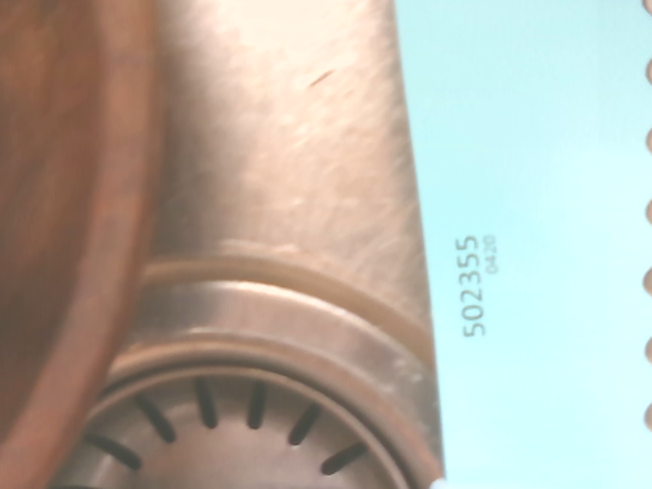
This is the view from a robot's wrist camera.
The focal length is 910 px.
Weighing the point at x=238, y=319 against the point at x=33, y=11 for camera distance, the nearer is the point at x=33, y=11.
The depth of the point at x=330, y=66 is 15.3 cm.
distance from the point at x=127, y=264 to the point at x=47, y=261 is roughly 2.9 cm
